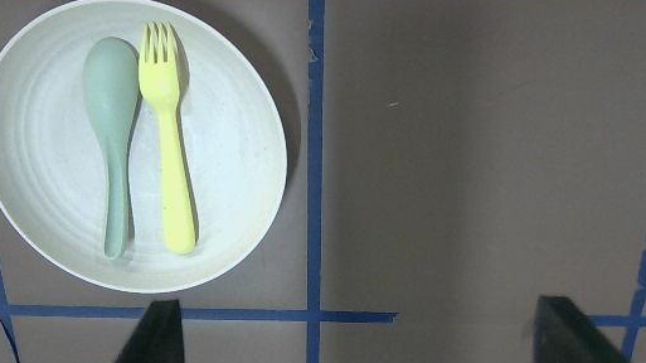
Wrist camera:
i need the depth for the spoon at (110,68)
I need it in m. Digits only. 0.368
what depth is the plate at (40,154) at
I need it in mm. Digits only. 398
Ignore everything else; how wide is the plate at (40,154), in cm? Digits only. 19.7
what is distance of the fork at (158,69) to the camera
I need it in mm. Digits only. 364
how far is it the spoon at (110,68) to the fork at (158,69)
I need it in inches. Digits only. 1.2
